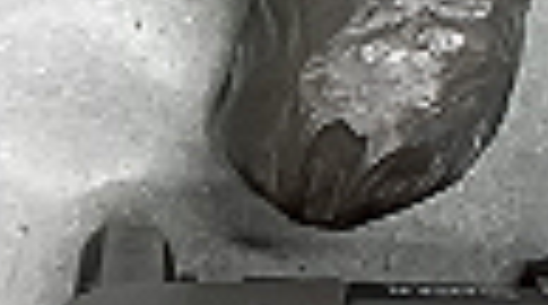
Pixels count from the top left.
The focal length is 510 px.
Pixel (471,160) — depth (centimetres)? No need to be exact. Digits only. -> 48
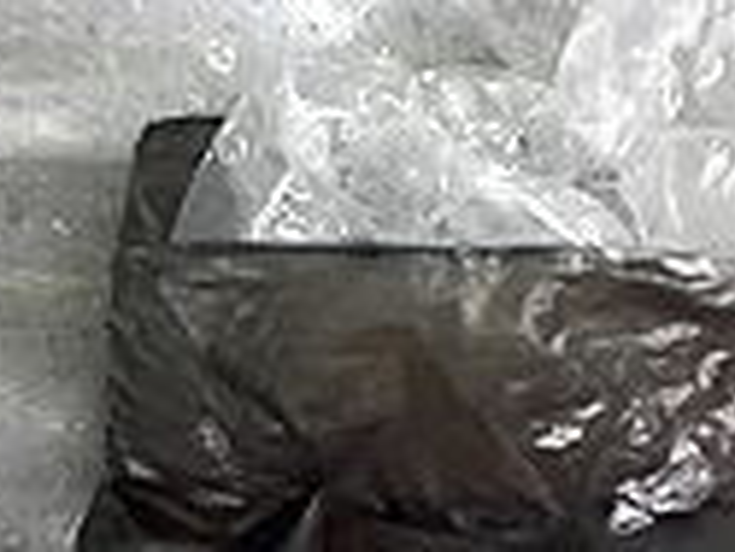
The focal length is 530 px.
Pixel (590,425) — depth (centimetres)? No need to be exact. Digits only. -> 11
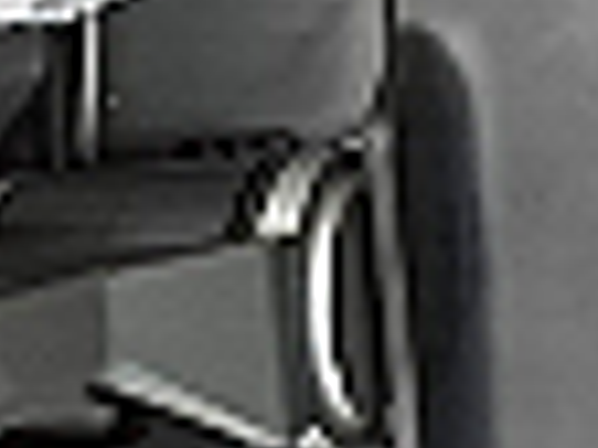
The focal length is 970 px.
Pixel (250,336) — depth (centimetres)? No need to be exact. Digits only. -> 34
